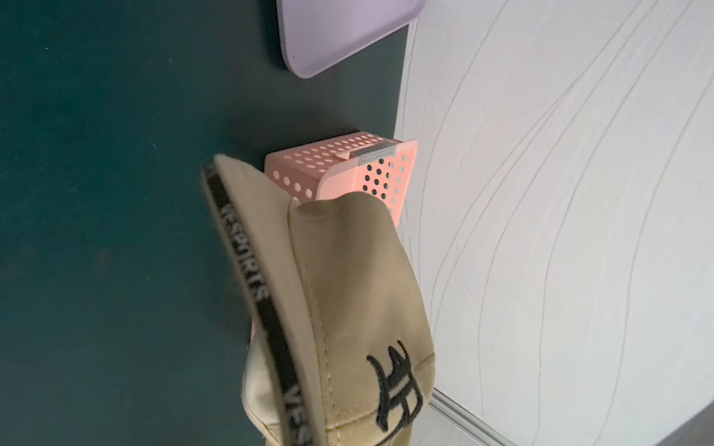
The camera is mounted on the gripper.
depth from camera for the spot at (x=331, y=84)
45.3 centimetres
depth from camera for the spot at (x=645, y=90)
45.6 centimetres
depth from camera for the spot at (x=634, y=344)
59.1 centimetres
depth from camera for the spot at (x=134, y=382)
36.2 centimetres
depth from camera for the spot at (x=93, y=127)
25.4 centimetres
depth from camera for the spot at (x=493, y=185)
61.1 centimetres
